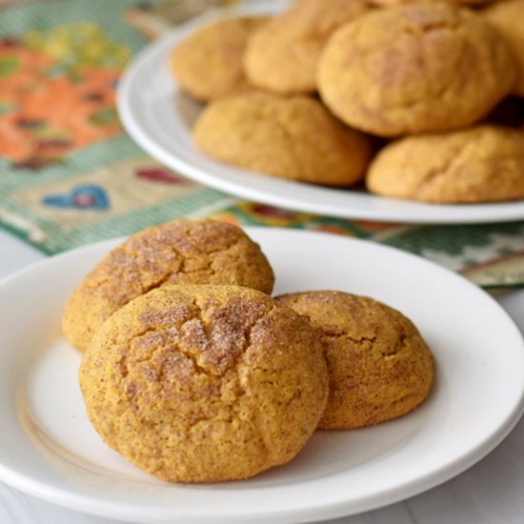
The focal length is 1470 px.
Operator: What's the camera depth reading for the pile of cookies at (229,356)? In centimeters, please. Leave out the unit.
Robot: 41.0
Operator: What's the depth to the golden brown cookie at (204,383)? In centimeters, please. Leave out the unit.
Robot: 40.6
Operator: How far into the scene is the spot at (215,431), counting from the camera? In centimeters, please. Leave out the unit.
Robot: 40.4
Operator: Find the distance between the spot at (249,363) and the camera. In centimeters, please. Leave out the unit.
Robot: 40.9
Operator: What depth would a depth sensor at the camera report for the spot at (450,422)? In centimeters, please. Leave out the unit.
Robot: 43.3
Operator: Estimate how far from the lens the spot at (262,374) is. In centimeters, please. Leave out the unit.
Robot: 40.9
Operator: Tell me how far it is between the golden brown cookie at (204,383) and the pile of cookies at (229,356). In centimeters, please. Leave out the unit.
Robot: 1.1
